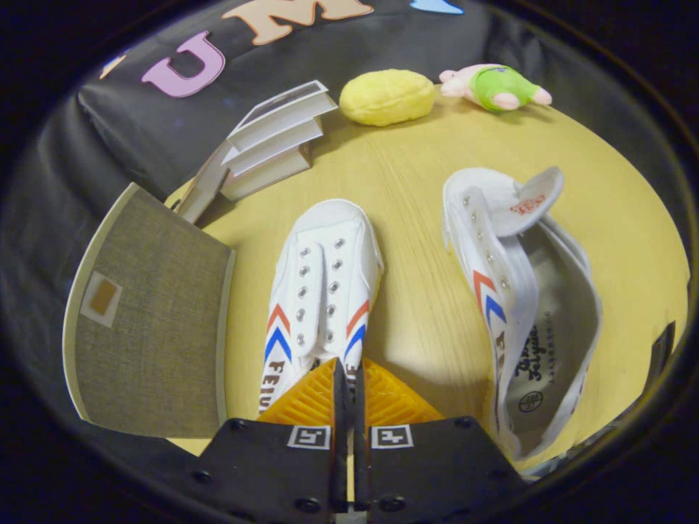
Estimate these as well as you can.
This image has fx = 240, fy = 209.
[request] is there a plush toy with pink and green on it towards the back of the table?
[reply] yes, there's a pink and green plush toy near the back.
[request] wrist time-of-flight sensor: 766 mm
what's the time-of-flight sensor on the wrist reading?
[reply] 766 mm
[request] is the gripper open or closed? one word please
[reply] closed
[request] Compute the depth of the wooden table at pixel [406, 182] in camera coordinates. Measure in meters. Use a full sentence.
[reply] The wooden table at pixel [406, 182] appears at a camera distance of 0.243 m.
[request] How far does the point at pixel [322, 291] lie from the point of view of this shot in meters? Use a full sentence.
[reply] Looking through the camera, the point at pixel [322, 291] is about 0.155 m away.
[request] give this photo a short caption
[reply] white sneakers on a wooden table
